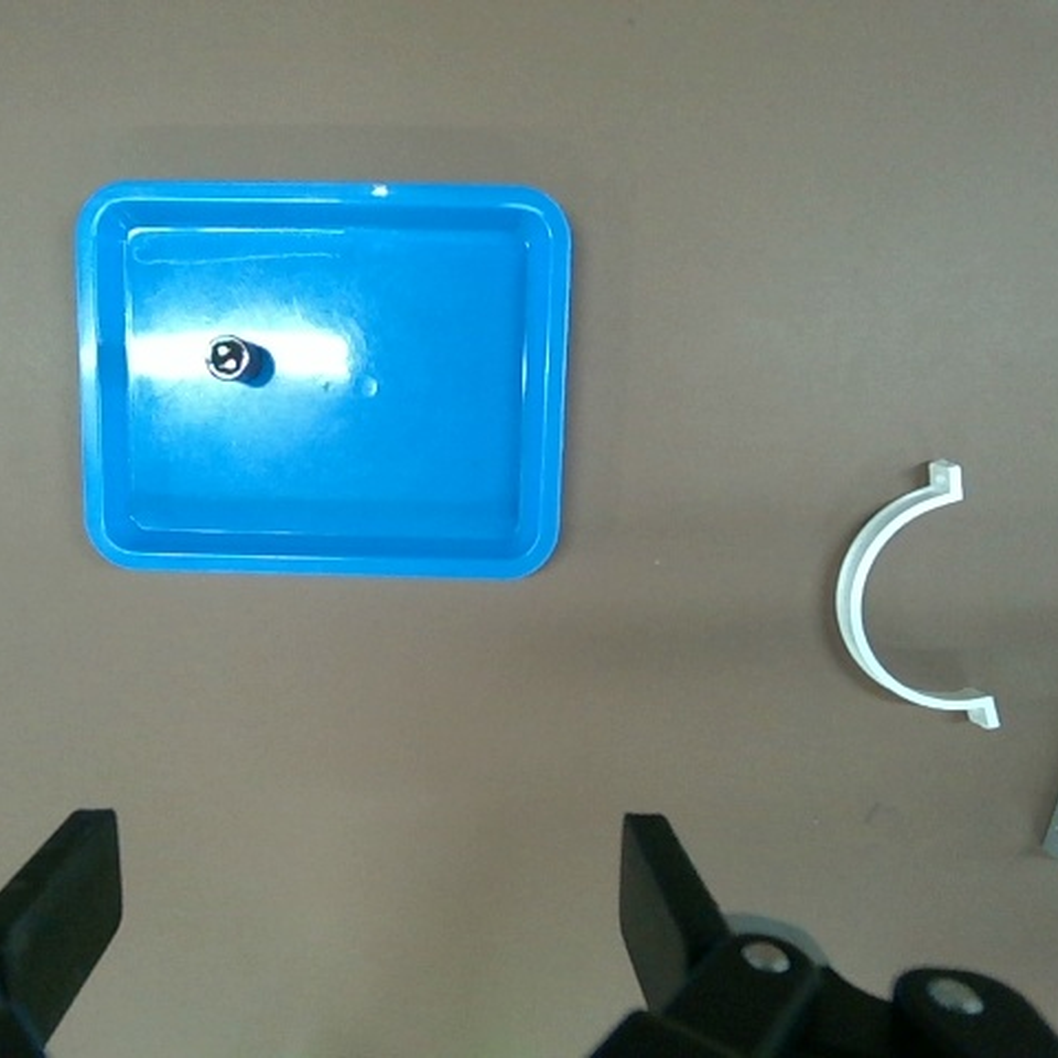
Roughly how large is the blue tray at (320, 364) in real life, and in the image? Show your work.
Actual size ~ 33.3 cm
Opposite edges: (79, 373), (562, 383)
Size in pixels = sqrt((562 - 79)**2 + (383 - 373)**2) = 483 px
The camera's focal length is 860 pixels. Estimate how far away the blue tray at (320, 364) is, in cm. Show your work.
Depth = focal length * actual size / size in pixels = 860 * 33.3 / 483 = 59.3 cm
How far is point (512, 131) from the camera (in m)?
0.585
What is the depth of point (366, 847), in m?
0.660
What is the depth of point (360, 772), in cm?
65.1
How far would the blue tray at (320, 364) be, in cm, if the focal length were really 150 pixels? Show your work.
Depth = focal length * actual size / size in pixels = 150 * 33.3 / 483 = 10.3 cm
